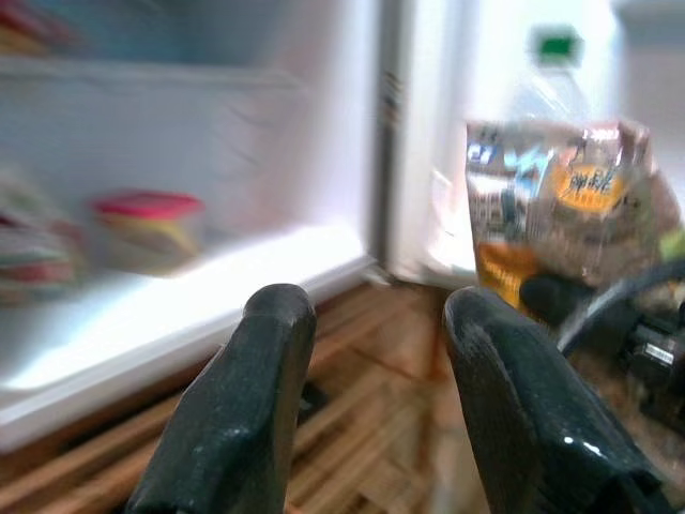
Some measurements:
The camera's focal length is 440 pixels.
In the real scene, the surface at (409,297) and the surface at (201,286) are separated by 8.2 in, point to point.
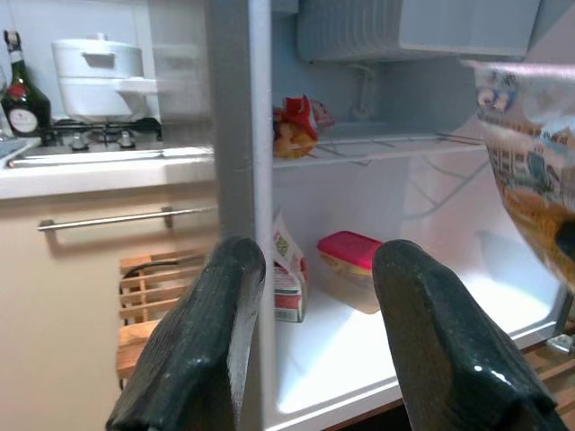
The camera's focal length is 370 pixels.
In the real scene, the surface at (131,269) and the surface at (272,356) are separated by 17.0 in, point to point.
